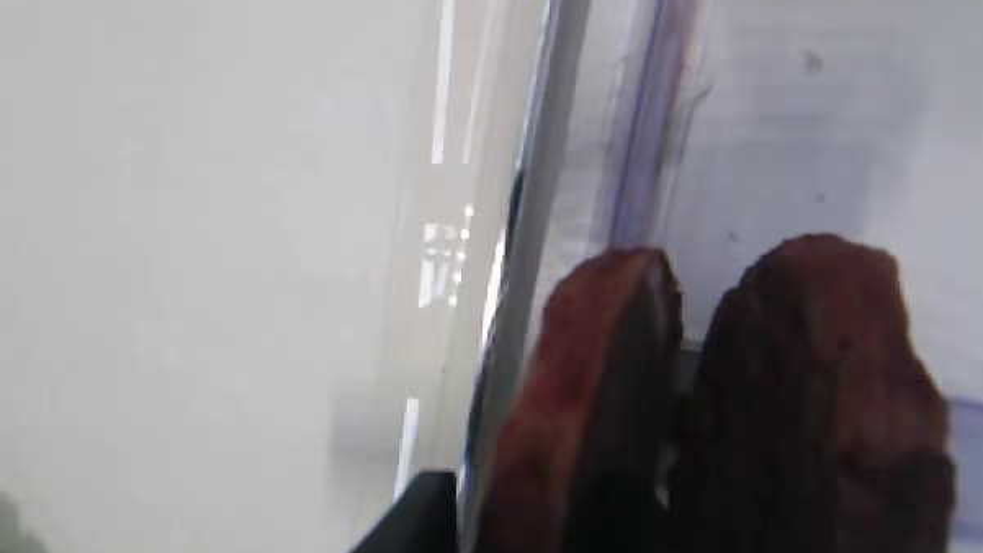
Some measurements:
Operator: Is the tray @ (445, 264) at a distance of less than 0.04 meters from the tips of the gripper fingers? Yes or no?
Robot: no
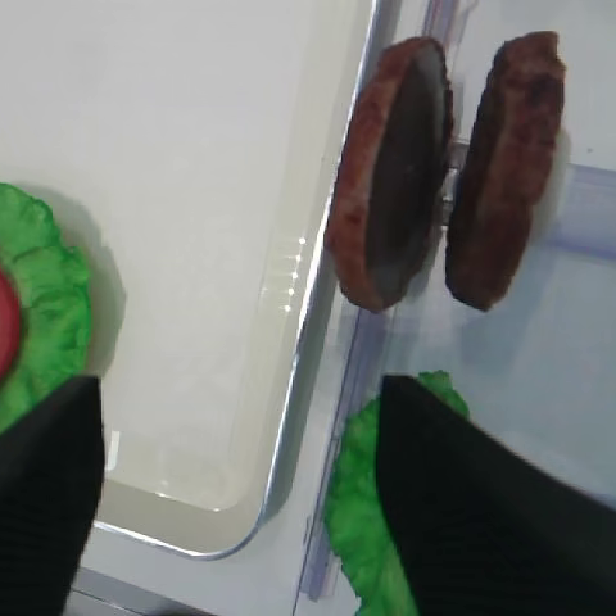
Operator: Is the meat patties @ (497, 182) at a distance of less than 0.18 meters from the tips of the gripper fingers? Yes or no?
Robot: yes
